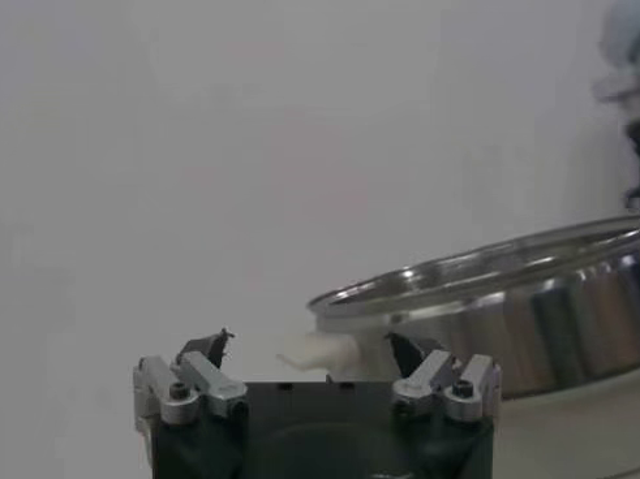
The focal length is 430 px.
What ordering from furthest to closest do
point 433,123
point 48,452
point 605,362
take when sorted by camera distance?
point 433,123
point 48,452
point 605,362

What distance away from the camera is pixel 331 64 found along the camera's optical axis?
2.390ft

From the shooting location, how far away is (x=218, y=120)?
63.7 centimetres

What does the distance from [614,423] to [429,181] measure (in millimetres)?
567

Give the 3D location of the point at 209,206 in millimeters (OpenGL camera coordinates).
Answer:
(-162, 48, -616)

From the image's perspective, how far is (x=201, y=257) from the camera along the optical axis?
603 millimetres

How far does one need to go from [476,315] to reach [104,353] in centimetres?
47.8

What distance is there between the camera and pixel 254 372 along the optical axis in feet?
2.009

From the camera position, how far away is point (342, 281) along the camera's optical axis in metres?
0.689

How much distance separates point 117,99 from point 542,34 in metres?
0.859

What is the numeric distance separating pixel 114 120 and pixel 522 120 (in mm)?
757

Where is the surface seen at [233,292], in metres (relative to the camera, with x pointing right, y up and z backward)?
(-0.126, -0.077, -0.616)

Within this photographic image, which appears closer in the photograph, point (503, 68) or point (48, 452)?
point (48, 452)

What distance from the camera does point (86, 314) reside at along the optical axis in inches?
21.09

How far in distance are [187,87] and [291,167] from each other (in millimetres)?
195

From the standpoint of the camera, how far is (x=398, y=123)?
2.523ft

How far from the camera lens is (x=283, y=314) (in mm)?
640

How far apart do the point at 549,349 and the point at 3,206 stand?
0.603 meters

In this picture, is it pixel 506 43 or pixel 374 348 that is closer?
pixel 374 348

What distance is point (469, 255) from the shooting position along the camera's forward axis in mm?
519

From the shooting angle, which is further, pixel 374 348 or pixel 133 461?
pixel 133 461

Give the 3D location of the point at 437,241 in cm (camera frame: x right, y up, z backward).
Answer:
(20.3, -0.4, -77.1)

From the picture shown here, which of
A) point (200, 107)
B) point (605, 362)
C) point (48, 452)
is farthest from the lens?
point (200, 107)
